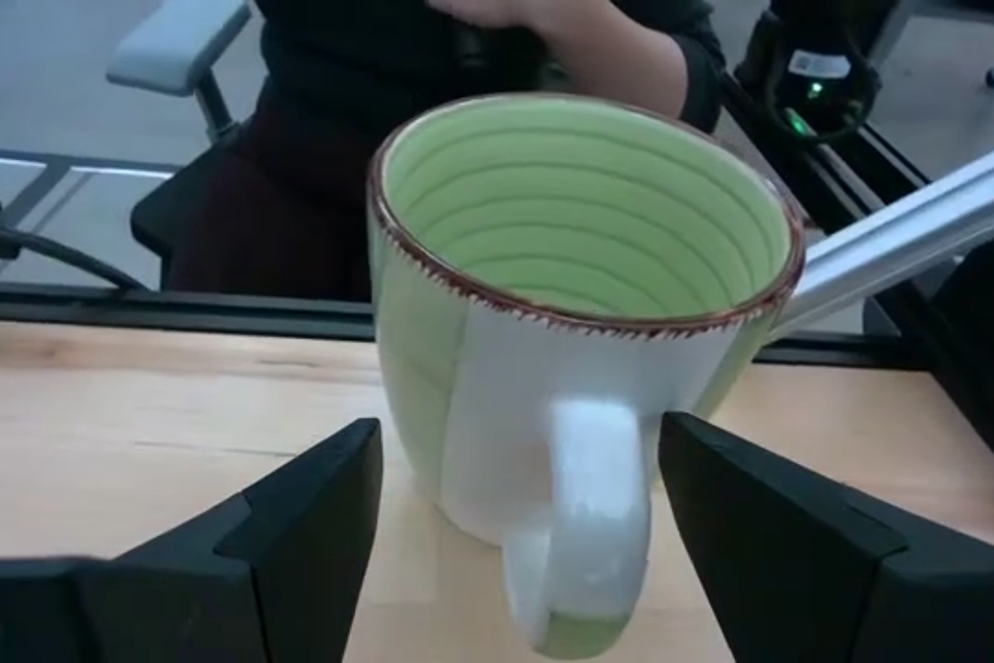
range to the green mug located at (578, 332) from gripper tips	0.023 m
